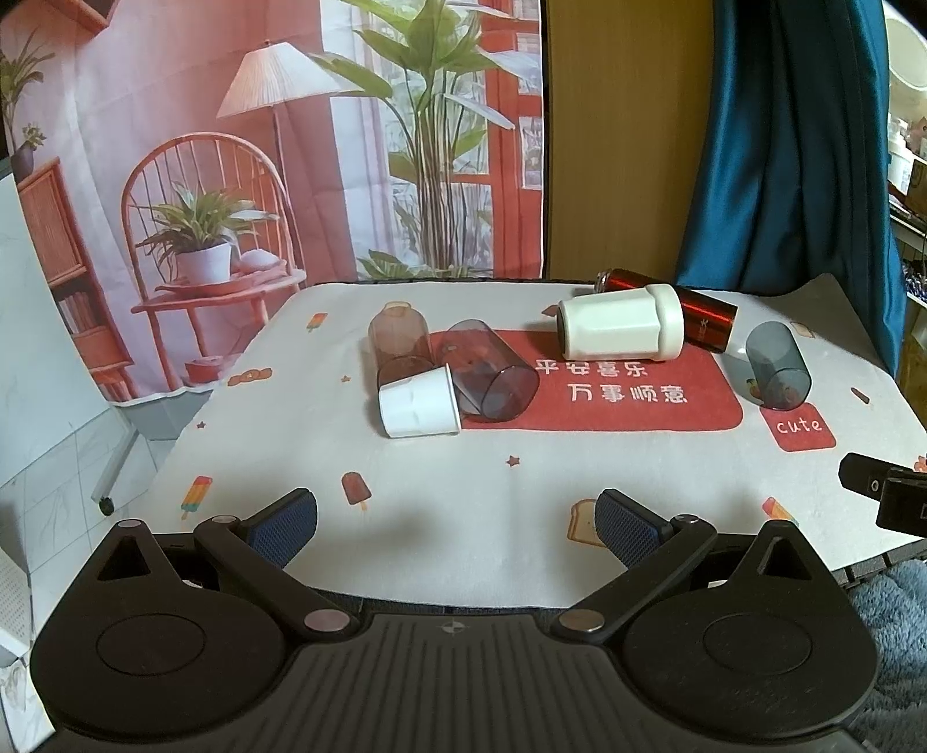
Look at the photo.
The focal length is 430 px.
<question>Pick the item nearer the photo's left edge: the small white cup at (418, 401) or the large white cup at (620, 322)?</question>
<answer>the small white cup</answer>
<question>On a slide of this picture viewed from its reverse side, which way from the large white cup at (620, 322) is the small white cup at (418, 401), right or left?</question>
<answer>right</answer>
